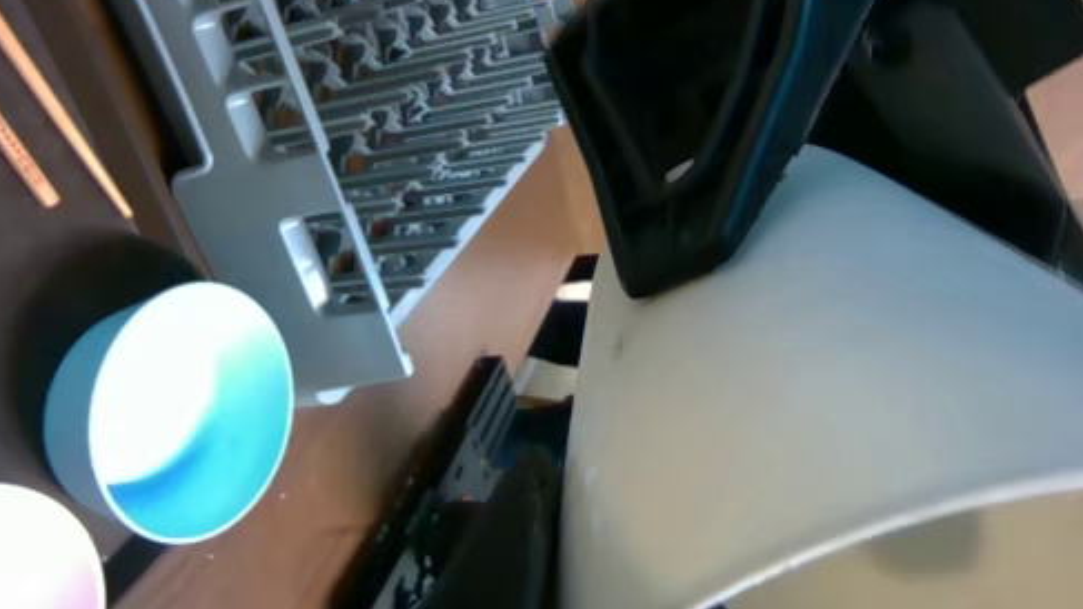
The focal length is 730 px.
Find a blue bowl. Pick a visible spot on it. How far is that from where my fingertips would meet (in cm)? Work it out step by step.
Where the fingertips would meet: pixel (549, 483), depth ≈ 9.5 cm
Blue bowl: pixel (176, 410), depth ≈ 38.0 cm
Ahead = object depth - fingertip depth = 38.0 - 9.5 = 28.5 cm
Right of the fingertips ≈ -20.0 cm
Down from the fingertips ≈ 6.3 cm
Straight-line distance = √(ahead² + right² + down²) = √(28.5² + (-20.0)² + 6.3²) = 35.4 cm
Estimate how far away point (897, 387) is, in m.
0.060
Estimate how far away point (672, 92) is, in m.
0.133
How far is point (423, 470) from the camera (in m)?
0.594
